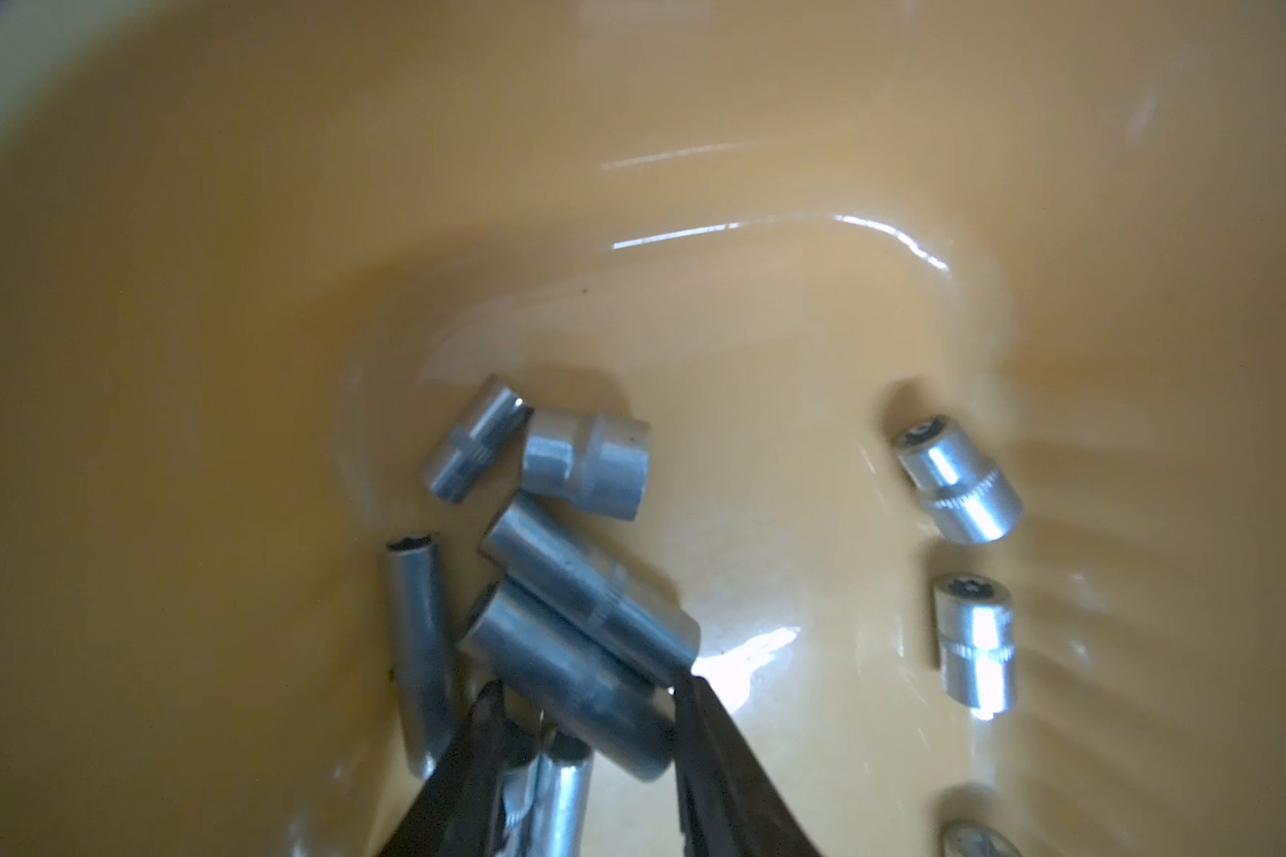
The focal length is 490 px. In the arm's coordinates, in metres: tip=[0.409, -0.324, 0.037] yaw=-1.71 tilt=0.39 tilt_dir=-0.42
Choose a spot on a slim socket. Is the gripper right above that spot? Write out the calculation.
Slim socket: pixel (562, 570)
Where the gripper would land: (593, 696)
Error right in the picture ≈ -0.005 m
Error up in the picture ≈ 0.024 m
Picture right, in the arm's axes = (cos(yaw), sin(yaw)) = (cos(-1.71), sin(-1.71)) = (-0.139, -0.990)
Picture up, in the arm's axes = (-sin(yaw), cos(yaw)) = (0.990, -0.139)
Move = error right * picture right + error up * picture up = -0.005 * (-0.139, -0.990) + 0.024 * (0.990, -0.139) = (0.024, 0.002) m
Goal = tip + move = (0.409, -0.324) + (0.024, 0.002) = (0.433, -0.322) m
Length of the move = sqrt(0.024^2 + 0.002^2) = 0.024 m
Lined up (within 0.02 m)? 0.024 >= 0.02, so no
